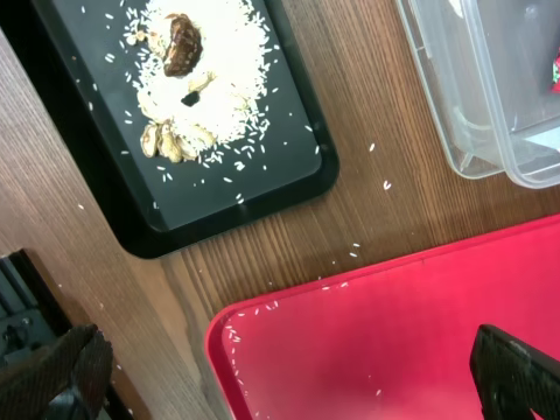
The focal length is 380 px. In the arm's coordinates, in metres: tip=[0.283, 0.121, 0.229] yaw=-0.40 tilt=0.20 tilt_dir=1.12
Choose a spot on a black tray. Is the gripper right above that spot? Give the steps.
Black tray: pixel (165, 215)
Where the gripper would land: (287, 179)
Gap right in the picture ≈ -0.109 m
Gap up in the picture ≈ -0.033 m
Picture right, in the arm's axes = (cos(yaw), sin(yaw)) = (cos(-0.40), sin(-0.40)) = (0.921, -0.389)
Picture up, in the arm's axes = (-sin(yaw), cos(yaw)) = (0.389, 0.921)
Move = gap right · picture right + gap up · picture up = -0.109 · (0.921, -0.389) + (-0.033) · (0.389, 0.921) = (-0.113, 0.012) m
New position = tip + move = (0.283, 0.121) + (-0.113, 0.012) = (0.170, 0.133) m
Distance to move = √((-0.113)² + 0.012²) = 0.114 m
Lined up (within 0.02 m)? 0.114 ≥ 0.02, so no
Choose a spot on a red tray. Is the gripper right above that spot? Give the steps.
Red tray: pixel (345, 348)
Where the gripper would land: (287, 179)
Gap right in the picture ≈ 0.059 m
Gap up in the picture ≈ -0.168 m
Picture right, in the arm's axes = (cos(yaw), sin(yaw)) = (cos(-0.40), sin(-0.40)) = (0.921, -0.389)
Picture up, in the arm's axes = (-sin(yaw), cos(yaw)) = (0.389, 0.921)
Move = gap right · picture right + gap up · picture up = 0.059 · (0.921, -0.389) + (-0.168) · (0.389, 0.921) = (-0.011, -0.178) m
New position = tip + move = (0.283, 0.121) + (-0.011, -0.178) = (0.272, -0.057) m
Distance to move = √((-0.011)² + (-0.178)²) = 0.178 m
Lined up (within 0.02 m)? 0.178 ≥ 0.02, so no
